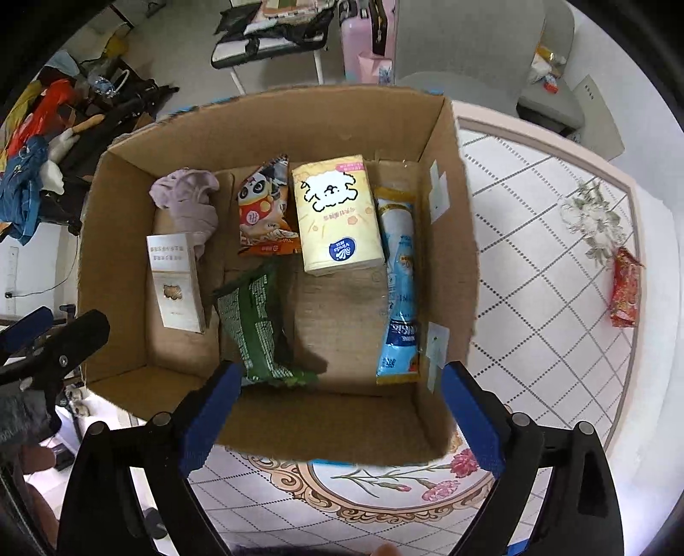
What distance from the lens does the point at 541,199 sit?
0.244m

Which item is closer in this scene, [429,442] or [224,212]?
[429,442]

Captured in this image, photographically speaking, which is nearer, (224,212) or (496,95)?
(224,212)

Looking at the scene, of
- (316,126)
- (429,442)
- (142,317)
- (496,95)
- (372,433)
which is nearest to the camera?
(429,442)

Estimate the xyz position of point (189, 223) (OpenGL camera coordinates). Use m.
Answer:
(-0.150, 0.067, -0.226)

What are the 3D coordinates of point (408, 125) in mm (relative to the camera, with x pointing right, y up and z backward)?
(59, 142, -189)

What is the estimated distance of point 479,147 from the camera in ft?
0.823

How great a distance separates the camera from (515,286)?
24.7 cm

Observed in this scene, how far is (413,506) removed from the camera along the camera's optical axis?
252mm

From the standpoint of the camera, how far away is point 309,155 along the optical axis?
24.9 centimetres

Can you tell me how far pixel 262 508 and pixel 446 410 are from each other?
317 mm

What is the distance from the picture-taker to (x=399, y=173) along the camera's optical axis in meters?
0.253

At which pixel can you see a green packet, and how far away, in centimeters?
(257, 325), 21.3 centimeters

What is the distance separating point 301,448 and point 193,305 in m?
0.177

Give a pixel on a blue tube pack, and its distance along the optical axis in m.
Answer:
(402, 282), 0.219 m

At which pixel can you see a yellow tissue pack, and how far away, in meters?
(338, 214), 0.205 meters

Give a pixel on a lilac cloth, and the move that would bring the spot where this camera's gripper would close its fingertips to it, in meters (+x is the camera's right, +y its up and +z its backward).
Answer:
(188, 201), offset (-0.155, 0.127, -0.097)

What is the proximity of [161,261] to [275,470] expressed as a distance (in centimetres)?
27.8

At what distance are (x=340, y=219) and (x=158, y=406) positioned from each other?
9.02 inches

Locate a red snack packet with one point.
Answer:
(625, 289)

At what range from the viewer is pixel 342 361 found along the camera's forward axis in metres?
0.252

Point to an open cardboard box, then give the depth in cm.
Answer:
(453, 240), 16.8 cm

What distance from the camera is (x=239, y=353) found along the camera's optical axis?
0.260 meters
